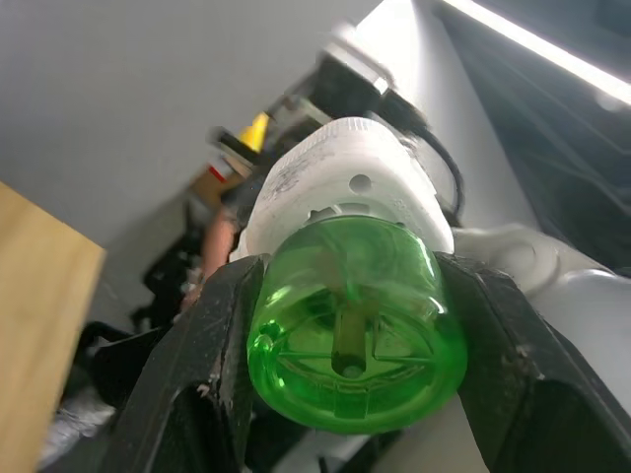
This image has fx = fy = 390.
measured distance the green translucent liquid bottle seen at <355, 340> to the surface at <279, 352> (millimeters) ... 16
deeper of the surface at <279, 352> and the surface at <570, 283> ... surface at <570, 283>
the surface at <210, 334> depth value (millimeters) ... 67
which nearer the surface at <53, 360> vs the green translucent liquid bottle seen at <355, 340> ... green translucent liquid bottle seen at <355, 340>
